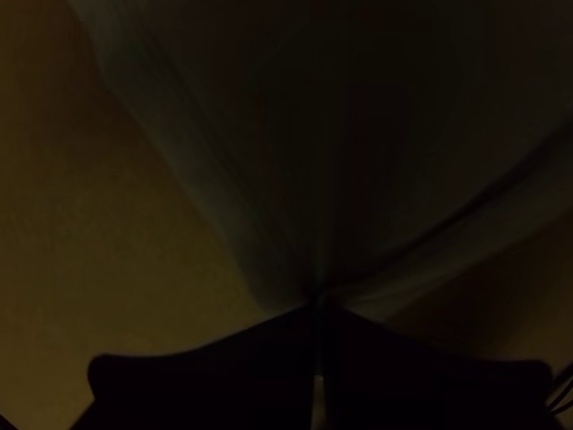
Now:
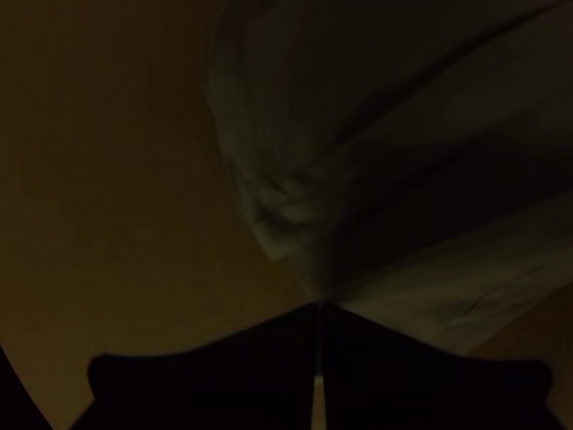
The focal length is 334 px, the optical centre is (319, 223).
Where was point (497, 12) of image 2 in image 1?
out of view
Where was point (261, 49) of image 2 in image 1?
out of view
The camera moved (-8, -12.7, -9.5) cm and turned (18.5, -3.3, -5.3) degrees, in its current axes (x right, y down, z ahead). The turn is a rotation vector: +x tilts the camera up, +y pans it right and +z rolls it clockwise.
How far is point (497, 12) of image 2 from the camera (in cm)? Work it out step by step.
Same point in image 1: out of view, so can't triangulate
Estimated depth: about 14.5 cm
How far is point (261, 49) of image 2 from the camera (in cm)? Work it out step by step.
Same point in image 1: out of view, so can't triangulate
Estimated depth: about 14.8 cm
